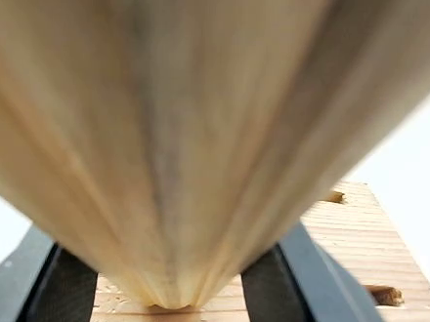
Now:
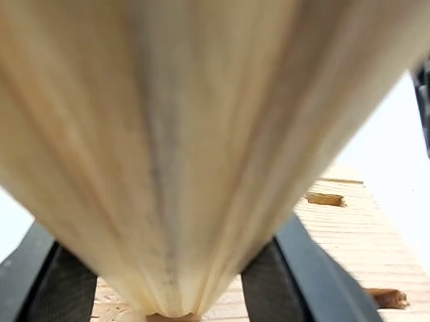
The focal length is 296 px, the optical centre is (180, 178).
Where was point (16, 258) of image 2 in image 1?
on the gripper
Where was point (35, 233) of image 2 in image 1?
on the gripper
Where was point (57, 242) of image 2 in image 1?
on the gripper
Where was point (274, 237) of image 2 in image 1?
on the gripper
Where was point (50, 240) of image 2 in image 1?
on the gripper
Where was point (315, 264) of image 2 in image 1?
on the gripper
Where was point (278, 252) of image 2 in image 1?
on the gripper
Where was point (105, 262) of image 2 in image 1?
on the gripper
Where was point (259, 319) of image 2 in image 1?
on the gripper
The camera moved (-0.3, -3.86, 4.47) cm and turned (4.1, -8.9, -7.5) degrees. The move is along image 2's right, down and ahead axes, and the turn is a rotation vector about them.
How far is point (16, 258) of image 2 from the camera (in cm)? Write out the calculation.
Same point in image 1: it moves with the camera, so can't triangulate
Estimated depth ≈ 6.4 cm
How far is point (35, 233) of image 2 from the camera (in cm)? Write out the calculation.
Same point in image 1: it moves with the camera, so can't triangulate
Estimated depth ≈ 6.8 cm
